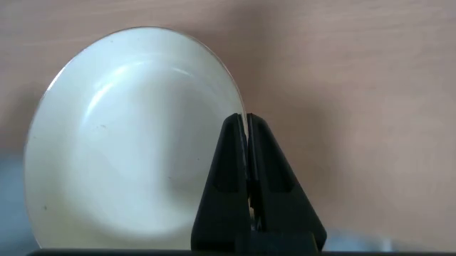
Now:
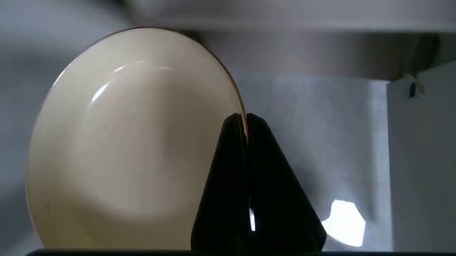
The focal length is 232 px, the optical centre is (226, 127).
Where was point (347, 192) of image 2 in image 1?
out of view
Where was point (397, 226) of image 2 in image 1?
out of view
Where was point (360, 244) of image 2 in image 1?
out of view
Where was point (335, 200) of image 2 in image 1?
out of view
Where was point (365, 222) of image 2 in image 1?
out of view
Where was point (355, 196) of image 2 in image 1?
out of view
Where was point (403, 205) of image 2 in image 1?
out of view
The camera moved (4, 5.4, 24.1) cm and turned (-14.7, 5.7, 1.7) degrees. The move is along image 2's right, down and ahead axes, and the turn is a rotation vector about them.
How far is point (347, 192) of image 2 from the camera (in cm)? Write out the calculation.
In image 1: out of view, so can't triangulate
Estimated depth ≈ 62.9 cm
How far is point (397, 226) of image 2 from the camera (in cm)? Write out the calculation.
In image 1: out of view, so can't triangulate
Estimated depth ≈ 49.6 cm
